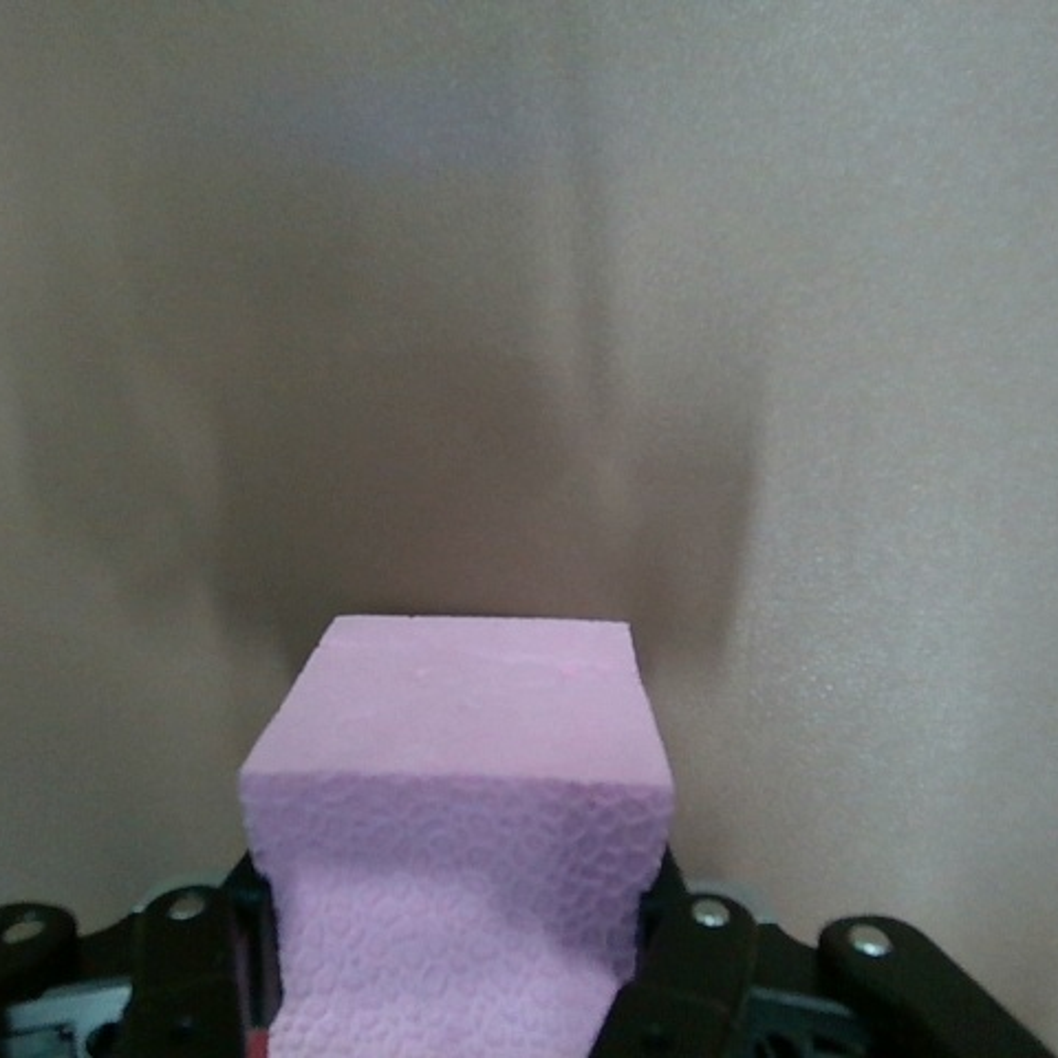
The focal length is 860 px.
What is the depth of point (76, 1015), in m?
0.103
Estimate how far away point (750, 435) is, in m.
0.159
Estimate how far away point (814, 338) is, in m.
0.153
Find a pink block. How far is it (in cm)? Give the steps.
Pixel: (457, 787)
Edges: (250, 837), (666, 837)
Apparent size = 666 - 250 = 416 px
Actual size: about 5.8 cm
Depth = focal length * actual size / apparent size = 860 * 5.8 / 416 = 12.0 cm
